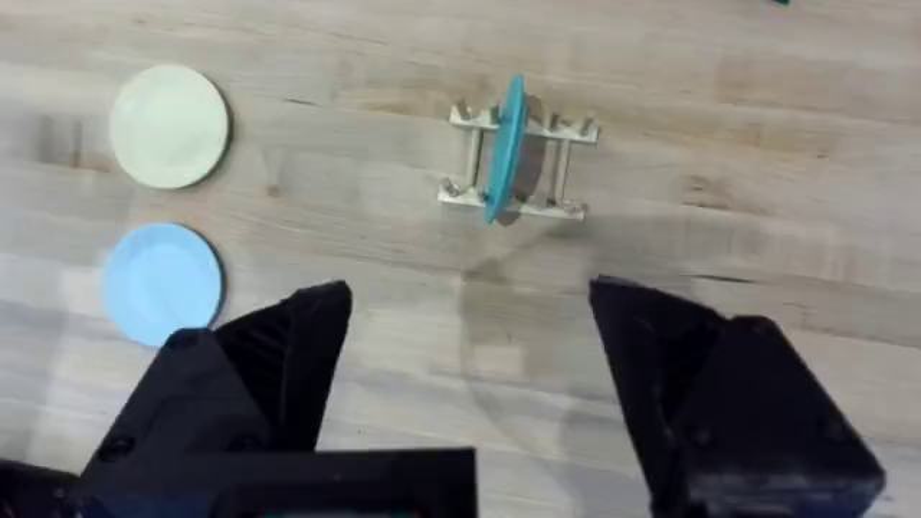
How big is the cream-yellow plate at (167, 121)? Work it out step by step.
Real span ≈ 11.5 cm
Edge pixels: (169, 65), (169, 187)
Span in the image = 187 - 65 = 122 px
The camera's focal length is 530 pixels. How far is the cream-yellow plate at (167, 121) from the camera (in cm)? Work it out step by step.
Depth = focal length · real span / span in the image = 530 · 11.5 / 122 = 50.0 cm
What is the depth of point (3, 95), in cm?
51.0
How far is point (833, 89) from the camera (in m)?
0.442
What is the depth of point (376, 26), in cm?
47.8
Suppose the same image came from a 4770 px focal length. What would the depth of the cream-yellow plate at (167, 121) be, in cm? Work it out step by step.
Depth = focal length · real span / span in the image = 4770 · 11.5 / 122 = 449.6 cm
